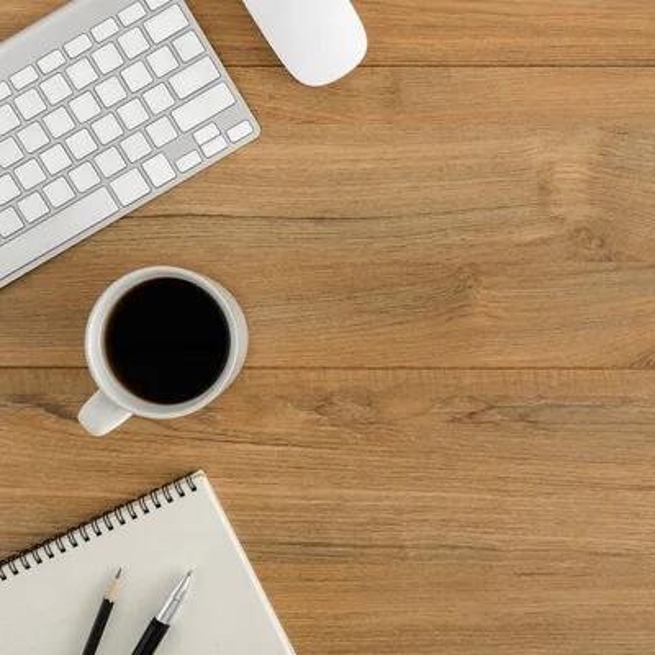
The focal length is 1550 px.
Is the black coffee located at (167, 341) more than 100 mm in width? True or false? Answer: false
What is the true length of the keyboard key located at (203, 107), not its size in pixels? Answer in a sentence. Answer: I make the keyboard key located at (203, 107) about 39 mm.
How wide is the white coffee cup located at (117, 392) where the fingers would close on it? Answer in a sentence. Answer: I'd put it at 89 mm.
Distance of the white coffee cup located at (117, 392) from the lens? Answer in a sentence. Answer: It's roughly 928 mm from the lens.
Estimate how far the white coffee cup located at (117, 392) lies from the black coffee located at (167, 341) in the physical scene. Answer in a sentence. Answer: It's about 45 mm.
